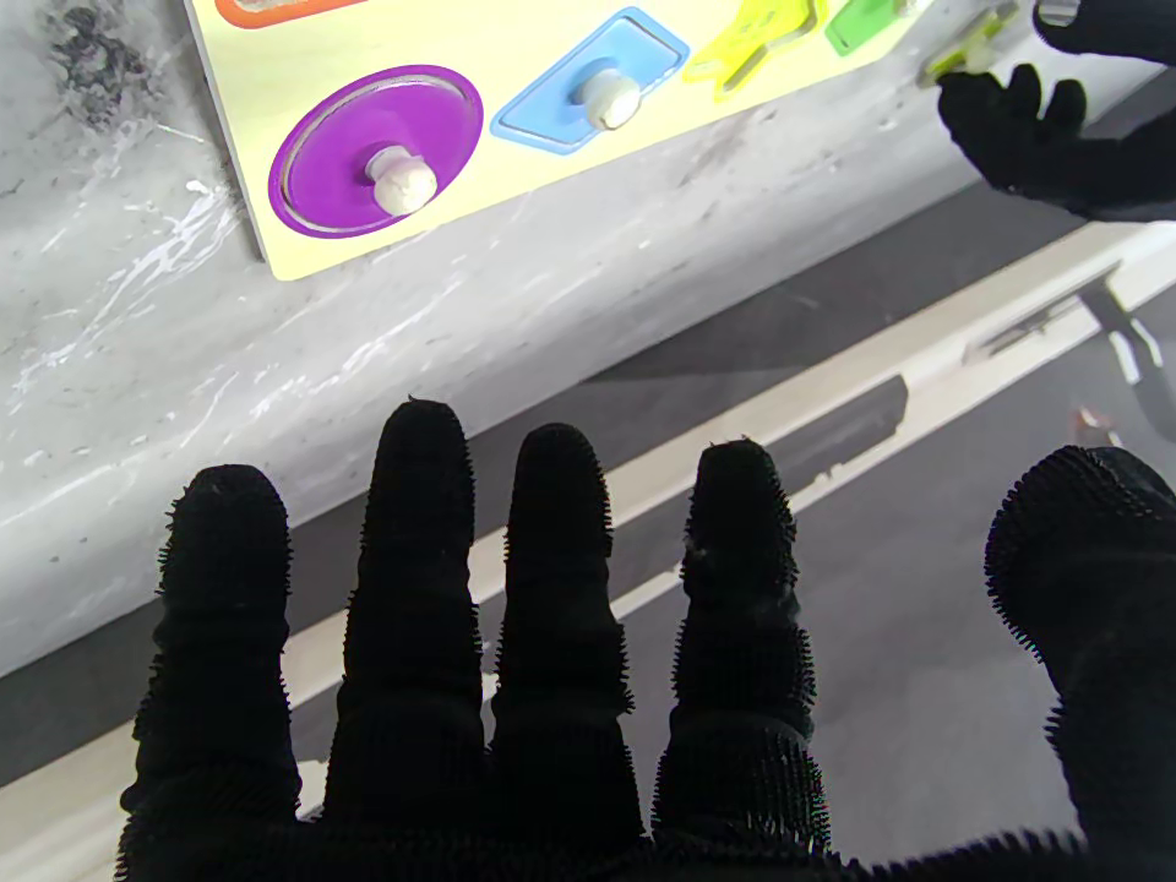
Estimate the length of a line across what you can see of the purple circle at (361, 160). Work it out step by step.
True size ≈ 4.9 cm
Edges: (280, 219), (469, 83)
Apparent size = sqrt((469 - 280)^2 + (219 - 83)^2) = 233 px
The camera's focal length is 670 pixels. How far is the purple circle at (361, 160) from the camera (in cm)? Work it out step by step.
Distance from the camera = focal length * true size / apparent size = 670 * 4.9 / 233 = 14.1 cm
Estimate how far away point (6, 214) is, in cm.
11.1
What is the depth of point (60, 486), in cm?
21.4
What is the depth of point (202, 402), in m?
0.213
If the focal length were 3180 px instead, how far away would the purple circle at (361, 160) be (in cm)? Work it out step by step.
Distance from the camera = focal length * true size / apparent size = 3180 * 4.9 / 233 = 66.9 cm
